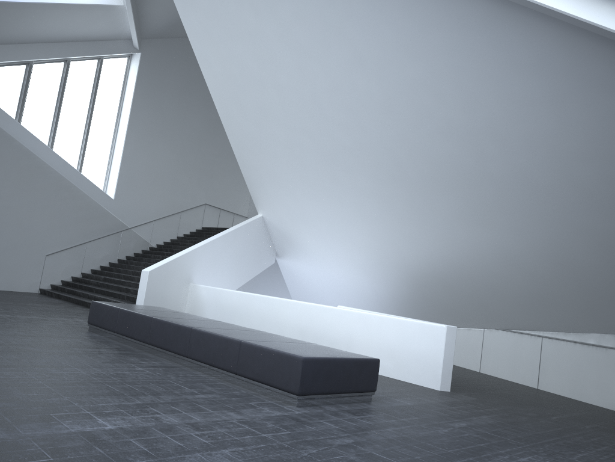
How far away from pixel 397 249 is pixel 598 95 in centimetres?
697

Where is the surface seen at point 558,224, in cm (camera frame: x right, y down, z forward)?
(427, -12, 907)

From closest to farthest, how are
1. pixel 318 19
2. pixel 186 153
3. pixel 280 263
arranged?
pixel 318 19 → pixel 280 263 → pixel 186 153

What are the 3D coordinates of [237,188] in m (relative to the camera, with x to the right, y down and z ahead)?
(-3.52, -2.13, 26.78)

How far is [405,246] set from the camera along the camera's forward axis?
1309cm

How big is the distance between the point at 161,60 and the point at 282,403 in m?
18.8

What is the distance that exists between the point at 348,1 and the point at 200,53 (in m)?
6.10

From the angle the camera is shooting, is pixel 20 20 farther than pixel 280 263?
No

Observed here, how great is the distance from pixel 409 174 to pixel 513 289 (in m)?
3.24

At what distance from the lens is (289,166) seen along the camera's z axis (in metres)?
14.7

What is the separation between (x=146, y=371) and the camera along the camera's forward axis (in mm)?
6915

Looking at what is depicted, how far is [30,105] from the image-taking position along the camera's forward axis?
17.7 meters

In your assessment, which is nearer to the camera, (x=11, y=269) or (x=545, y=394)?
(x=545, y=394)

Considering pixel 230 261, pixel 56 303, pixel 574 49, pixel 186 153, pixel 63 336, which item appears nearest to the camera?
pixel 574 49

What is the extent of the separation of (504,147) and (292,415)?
5.72 meters

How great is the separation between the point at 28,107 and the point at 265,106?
922 centimetres

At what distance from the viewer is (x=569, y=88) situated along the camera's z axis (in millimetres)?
7309

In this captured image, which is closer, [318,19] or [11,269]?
[318,19]

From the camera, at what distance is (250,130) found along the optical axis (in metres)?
15.0

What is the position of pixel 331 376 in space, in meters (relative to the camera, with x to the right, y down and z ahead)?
(0.29, 1.76, 6.45)

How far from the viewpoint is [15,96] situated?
17237 mm

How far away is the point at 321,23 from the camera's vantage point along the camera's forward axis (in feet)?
32.8

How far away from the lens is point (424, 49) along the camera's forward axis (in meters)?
8.64
